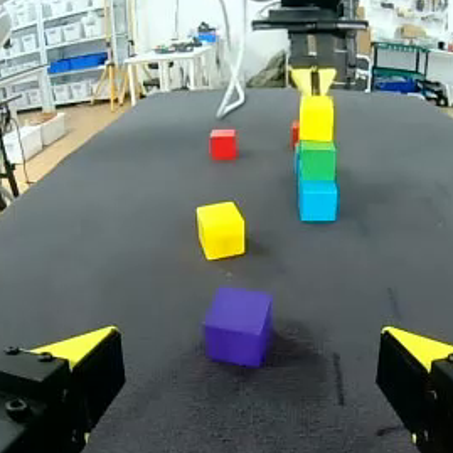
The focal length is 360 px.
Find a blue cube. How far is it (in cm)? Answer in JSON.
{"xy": [317, 196], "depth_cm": 29.9}
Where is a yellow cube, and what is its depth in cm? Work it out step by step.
Location: (221, 224)
Edges: (220, 204), (220, 258)
Span in pixels = 258 - 204 = 54 px
Actual span ≈ 4.0 cm
Distance = focal length · actual span / span in pixels = 360 · 4.0 / 54 = 26.7 cm
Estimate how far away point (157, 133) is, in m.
0.541
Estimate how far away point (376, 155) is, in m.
0.447
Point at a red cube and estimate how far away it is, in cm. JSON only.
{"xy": [224, 140], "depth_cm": 42.7}
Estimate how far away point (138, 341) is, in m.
0.193
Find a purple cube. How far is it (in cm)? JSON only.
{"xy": [239, 314], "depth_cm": 17.5}
